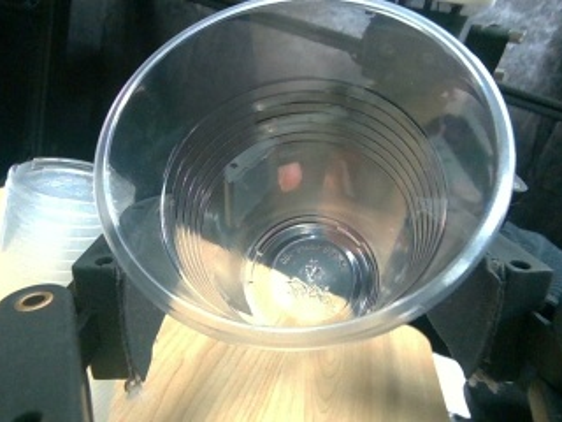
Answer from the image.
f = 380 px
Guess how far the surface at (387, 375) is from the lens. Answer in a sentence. From the lens, the surface at (387, 375) is about 0.413 m away.
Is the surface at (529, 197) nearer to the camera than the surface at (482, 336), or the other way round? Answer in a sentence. Between the surface at (482, 336) and the surface at (529, 197), the one closer to the camera is the surface at (482, 336).
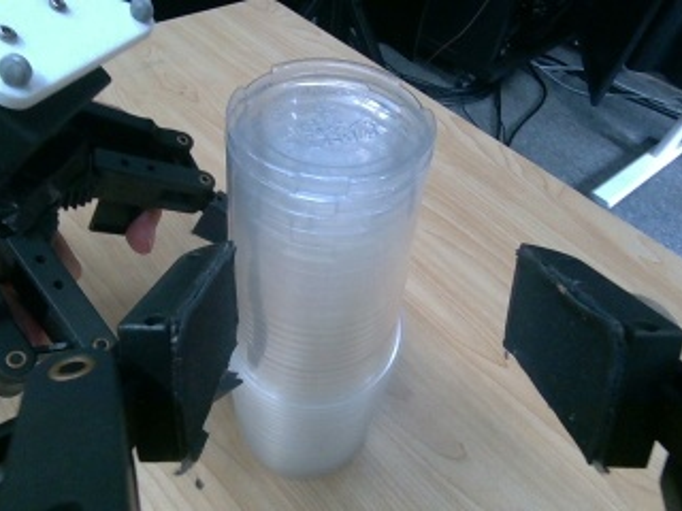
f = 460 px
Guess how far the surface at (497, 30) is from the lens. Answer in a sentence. From the lens, the surface at (497, 30) is about 1.408 m away.
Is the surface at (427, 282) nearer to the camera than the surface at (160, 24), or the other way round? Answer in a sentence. Between the surface at (160, 24) and the surface at (427, 282), the one closer to the camera is the surface at (427, 282).
